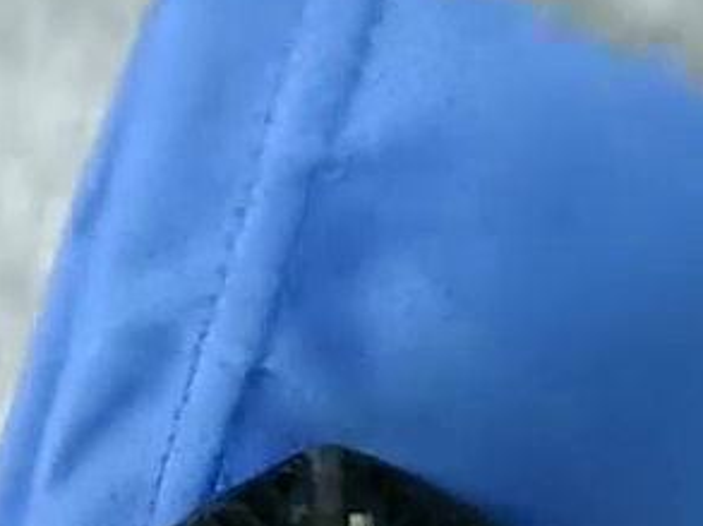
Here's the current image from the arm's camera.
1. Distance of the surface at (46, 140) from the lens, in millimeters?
120
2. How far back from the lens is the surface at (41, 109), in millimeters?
119
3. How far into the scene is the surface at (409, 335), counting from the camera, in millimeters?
129
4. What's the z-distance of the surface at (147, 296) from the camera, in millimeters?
125
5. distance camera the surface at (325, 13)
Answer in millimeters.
117
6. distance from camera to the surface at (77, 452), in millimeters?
128
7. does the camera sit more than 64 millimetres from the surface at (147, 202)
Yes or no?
Yes
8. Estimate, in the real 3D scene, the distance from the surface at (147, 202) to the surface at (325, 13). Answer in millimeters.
29
